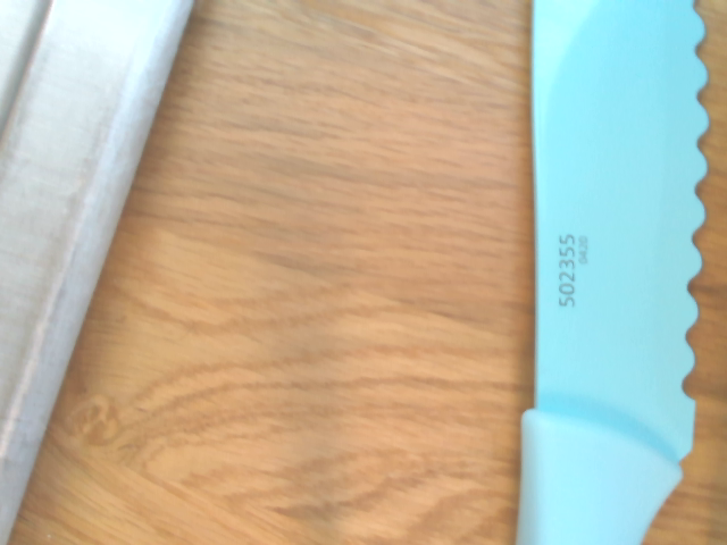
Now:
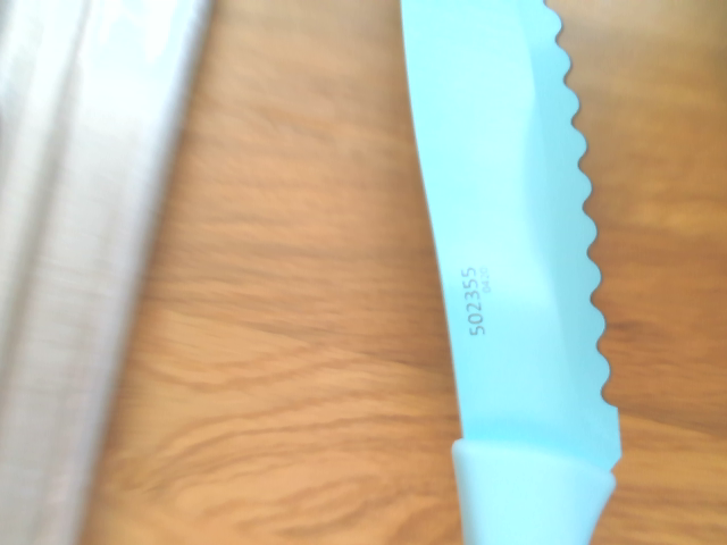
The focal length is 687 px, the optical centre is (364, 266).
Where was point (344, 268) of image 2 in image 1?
[381, 196]
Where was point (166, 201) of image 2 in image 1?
[170, 96]
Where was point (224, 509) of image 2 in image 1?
[213, 477]
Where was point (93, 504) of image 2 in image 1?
[51, 460]
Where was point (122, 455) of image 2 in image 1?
[91, 403]
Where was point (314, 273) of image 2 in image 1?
[344, 198]
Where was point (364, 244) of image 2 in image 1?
[407, 169]
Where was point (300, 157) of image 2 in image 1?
[338, 56]
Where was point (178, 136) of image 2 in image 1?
[191, 19]
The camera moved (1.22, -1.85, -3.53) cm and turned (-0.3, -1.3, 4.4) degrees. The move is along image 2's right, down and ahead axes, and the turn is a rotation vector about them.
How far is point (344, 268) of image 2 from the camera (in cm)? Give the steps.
Match in image 1: (381, 196)
Lens distortion: small
Corrected for the turn = (381, 196) rotated by (0.3, 1.3, -4.4) degrees = (391, 191)
Parallax in y = 191 - 268 = -77 px
Pixels from centre = 191 - 266 = -75 px
Depth = (focal length × move down - pixels from centre × move ahead) / parallax = (687 × (-1.85) - (-75) × (-3.53)) / (-77) = (-1270.95 - 264.75) / (-77) = -1535.7 / (-77) = 19.9 cm
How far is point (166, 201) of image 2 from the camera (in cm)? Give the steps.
Match in image 1: (170, 96)
Lens distortion: small
Corrected for the turn = (170, 96) rotated by (0.3, 1.3, -4.4) degrees = (174, 108)
Parallax in y = 108 - 201 = -93 px
Pixels from centre = 108 - 266 = -158 px
Depth = (focal length × move down - pixels from centre × move ahead) / parallax = (687 × (-1.85) - (-158) × (-3.53)) / (-93) = (-1270.95 - 557.74) / (-93) = -1828.69 / (-93) = 19.7 cm
